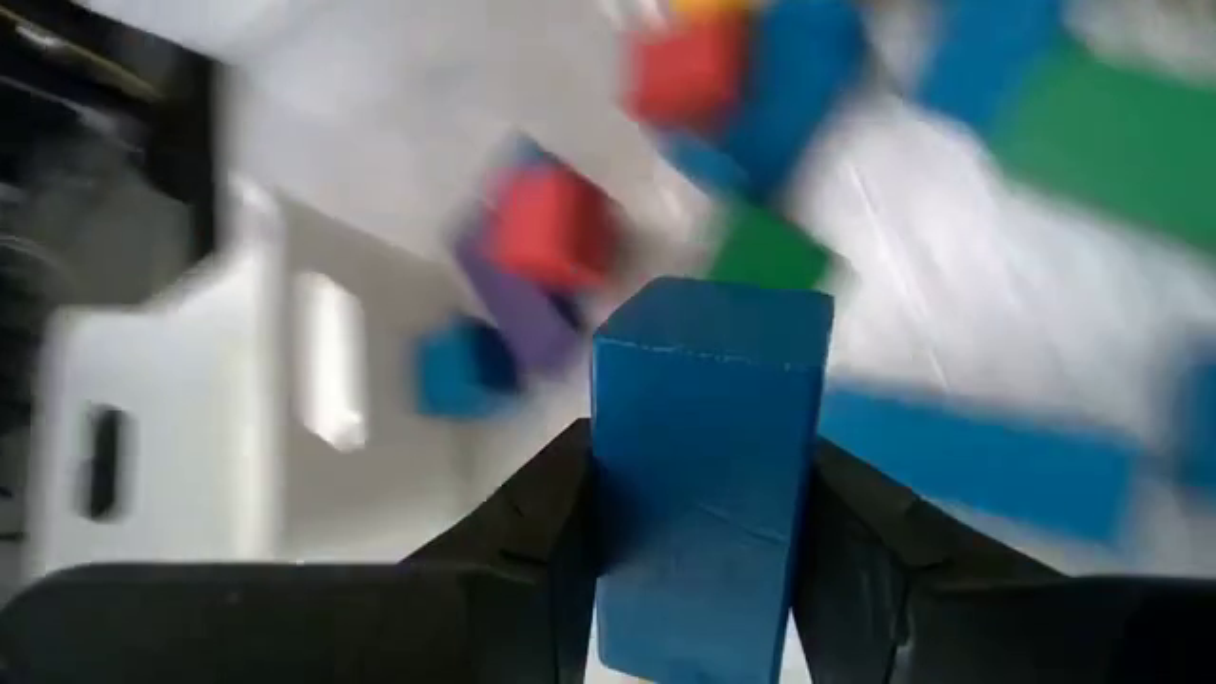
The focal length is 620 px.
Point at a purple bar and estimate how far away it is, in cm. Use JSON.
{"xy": [534, 316], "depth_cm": 23.2}
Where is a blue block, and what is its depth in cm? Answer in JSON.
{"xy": [711, 348], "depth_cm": 7.7}
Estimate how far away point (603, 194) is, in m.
0.196
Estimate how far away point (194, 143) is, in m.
0.448
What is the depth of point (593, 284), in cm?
19.4
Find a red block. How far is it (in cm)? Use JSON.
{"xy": [686, 56], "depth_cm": 20.4}
